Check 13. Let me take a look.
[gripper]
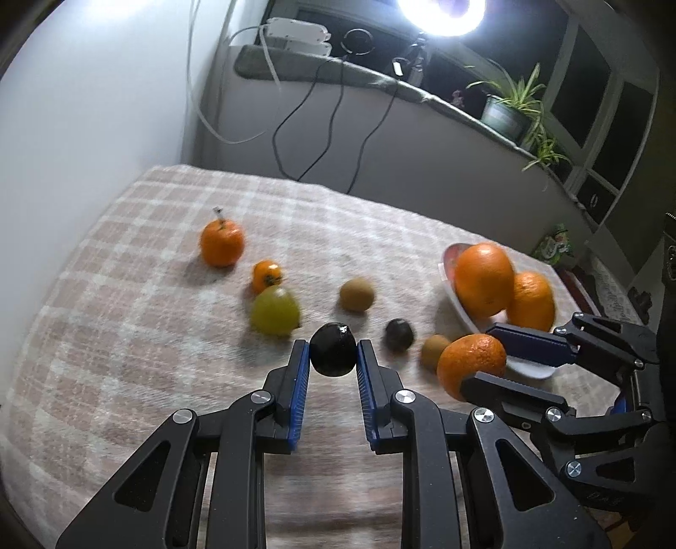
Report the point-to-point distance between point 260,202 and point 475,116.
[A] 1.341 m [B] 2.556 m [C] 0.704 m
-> A
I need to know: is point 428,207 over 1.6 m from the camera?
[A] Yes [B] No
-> B
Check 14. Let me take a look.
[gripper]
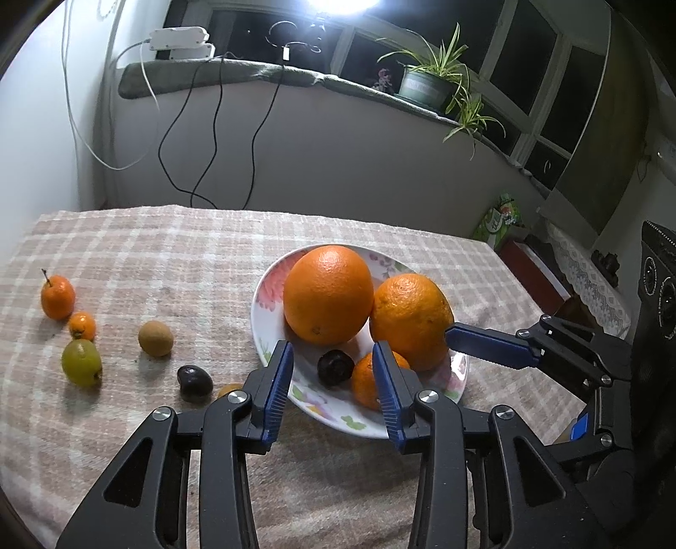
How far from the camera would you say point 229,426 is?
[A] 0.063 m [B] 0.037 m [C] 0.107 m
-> A
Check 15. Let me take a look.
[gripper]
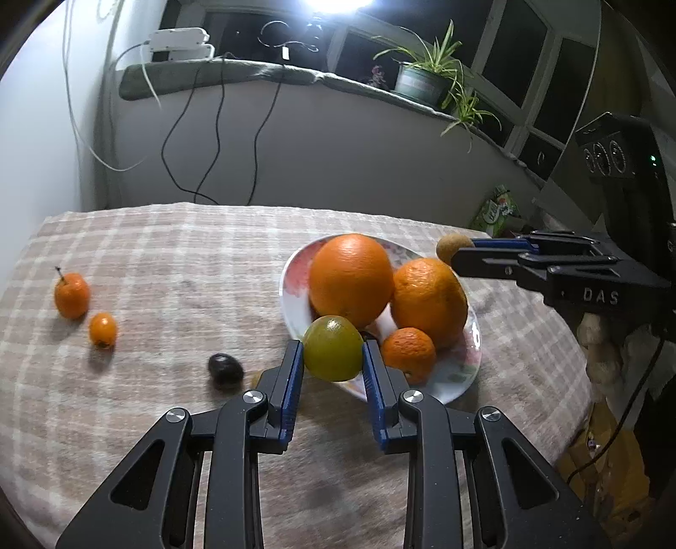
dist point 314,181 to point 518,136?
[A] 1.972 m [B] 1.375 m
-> A
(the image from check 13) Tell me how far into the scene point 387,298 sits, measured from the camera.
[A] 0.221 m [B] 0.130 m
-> A
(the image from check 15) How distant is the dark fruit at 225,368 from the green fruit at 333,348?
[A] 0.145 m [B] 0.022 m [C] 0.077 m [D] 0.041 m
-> C
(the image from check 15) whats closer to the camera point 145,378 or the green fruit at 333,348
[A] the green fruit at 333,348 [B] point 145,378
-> A
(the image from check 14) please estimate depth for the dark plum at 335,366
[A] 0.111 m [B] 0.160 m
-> B
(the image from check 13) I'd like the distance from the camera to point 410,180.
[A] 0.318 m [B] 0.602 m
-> B
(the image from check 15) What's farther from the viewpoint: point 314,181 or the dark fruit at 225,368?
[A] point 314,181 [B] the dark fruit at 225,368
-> A
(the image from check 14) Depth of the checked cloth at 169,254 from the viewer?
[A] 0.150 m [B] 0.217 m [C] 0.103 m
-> B
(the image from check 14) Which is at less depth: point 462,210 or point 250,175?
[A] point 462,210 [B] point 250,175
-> B
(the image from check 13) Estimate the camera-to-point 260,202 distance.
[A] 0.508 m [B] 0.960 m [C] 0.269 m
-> C
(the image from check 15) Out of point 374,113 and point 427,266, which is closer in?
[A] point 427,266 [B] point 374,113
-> A
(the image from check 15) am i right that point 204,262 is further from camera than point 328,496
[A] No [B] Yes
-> B
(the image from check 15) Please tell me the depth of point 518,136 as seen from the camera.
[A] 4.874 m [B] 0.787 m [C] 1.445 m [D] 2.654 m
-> C
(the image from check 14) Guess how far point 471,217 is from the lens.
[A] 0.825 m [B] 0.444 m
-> A
